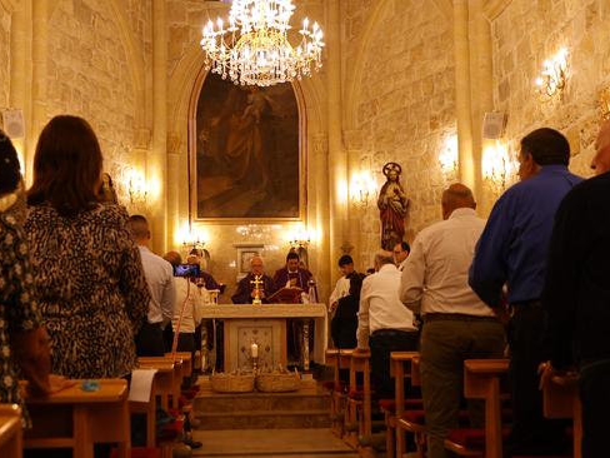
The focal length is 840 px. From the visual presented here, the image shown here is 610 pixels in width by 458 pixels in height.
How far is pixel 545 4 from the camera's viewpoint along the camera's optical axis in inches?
421

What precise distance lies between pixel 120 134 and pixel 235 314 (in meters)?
4.89

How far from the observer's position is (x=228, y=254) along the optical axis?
675 inches

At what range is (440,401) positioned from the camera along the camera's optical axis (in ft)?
16.8

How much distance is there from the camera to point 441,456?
202 inches

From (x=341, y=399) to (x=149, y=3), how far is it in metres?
10.3

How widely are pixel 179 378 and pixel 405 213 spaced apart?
8.95 metres

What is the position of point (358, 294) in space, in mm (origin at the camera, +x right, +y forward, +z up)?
(600, 9508, -743)

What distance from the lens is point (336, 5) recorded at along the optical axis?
17.4 m

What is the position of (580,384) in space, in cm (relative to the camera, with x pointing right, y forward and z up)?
(99, 303, -56)

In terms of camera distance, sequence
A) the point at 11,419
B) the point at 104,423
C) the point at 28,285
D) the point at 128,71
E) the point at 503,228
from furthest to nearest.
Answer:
the point at 128,71
the point at 503,228
the point at 104,423
the point at 28,285
the point at 11,419

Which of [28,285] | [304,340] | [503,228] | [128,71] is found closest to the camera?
[28,285]

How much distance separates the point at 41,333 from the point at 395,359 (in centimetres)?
417

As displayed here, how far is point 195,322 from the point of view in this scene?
9.14m

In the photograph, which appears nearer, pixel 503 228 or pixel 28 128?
pixel 503 228

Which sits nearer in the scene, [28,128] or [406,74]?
[28,128]

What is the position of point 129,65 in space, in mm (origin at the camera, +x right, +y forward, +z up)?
(-3415, 16198, 3172)

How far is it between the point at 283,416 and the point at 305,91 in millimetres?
8692

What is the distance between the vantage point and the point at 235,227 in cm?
1731

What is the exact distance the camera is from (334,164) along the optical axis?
17121 millimetres

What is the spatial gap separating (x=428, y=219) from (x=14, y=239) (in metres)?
12.5

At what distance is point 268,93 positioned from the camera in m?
17.7

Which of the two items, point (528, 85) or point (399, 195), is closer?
point (528, 85)
